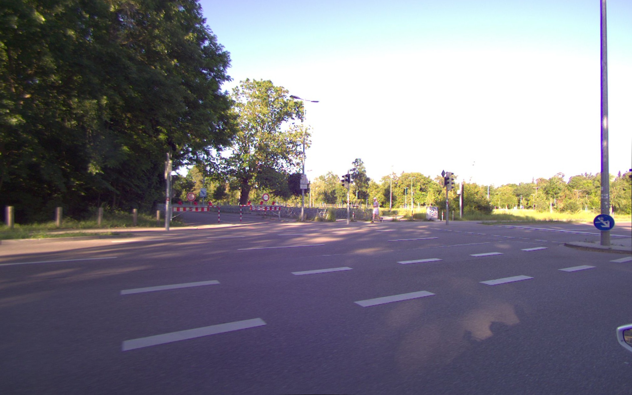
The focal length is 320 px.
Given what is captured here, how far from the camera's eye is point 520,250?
10264 mm

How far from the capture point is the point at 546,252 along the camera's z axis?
1014 centimetres

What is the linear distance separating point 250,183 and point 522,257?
181ft

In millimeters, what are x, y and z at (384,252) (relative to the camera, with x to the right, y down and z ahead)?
(1871, 1424, 9179)

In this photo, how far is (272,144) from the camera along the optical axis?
208 ft

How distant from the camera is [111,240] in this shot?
32.8 feet

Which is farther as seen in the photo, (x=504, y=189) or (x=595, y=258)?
(x=504, y=189)

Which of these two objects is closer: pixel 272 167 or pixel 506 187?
pixel 272 167

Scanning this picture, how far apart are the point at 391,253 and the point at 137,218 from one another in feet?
49.2

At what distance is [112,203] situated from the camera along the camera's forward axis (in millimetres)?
20073

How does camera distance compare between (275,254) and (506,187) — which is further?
(506,187)

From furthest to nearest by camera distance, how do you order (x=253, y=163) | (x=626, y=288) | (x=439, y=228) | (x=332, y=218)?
1. (x=253, y=163)
2. (x=332, y=218)
3. (x=439, y=228)
4. (x=626, y=288)

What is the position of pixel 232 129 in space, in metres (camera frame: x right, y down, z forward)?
(-7.23, -5.68, 27.21)

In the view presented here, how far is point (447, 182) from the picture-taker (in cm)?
2220

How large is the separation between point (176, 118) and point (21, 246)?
12607 mm

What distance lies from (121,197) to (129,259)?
593 inches

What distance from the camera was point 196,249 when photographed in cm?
871

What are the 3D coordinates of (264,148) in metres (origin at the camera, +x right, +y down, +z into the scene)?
(-9.62, -8.73, 57.32)

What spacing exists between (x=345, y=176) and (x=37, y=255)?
1630cm

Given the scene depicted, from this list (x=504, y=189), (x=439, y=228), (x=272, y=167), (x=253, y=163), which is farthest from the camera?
(x=504, y=189)

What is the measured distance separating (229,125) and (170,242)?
57.2 ft

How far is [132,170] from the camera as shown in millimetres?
20102

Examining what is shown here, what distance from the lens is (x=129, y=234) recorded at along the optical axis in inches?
456
